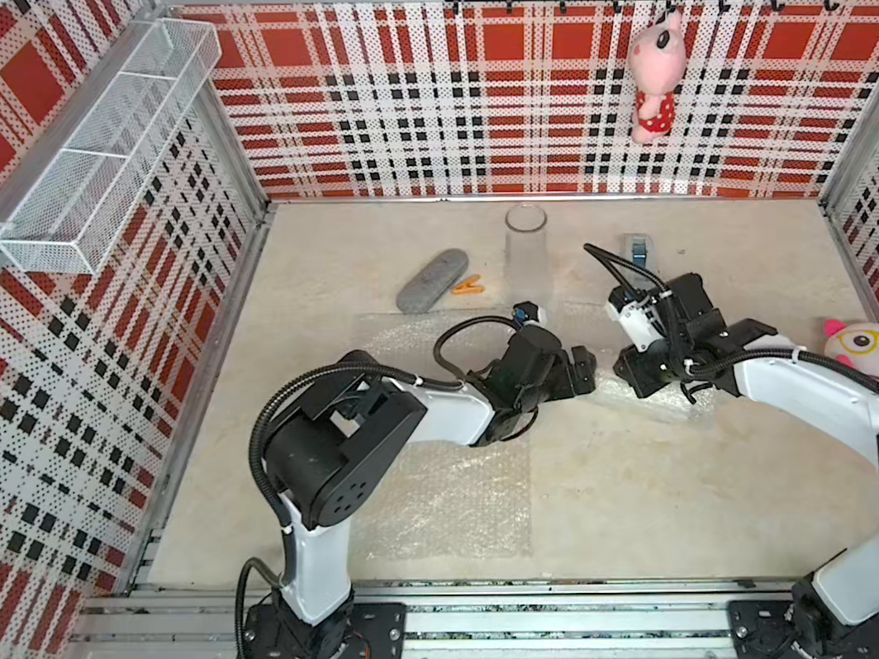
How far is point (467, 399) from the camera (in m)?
0.670
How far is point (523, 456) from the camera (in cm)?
89.7
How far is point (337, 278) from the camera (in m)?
1.120
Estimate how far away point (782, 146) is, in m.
1.188
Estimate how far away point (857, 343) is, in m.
0.939
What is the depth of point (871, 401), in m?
0.509
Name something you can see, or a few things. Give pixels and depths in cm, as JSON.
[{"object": "grey oval case", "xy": [432, 279], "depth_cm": 107.4}]
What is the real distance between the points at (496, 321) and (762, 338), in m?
0.378
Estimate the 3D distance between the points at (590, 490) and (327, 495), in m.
0.482
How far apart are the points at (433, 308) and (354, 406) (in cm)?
49.7
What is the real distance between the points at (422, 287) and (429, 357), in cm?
26.6
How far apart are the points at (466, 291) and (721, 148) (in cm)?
58.3
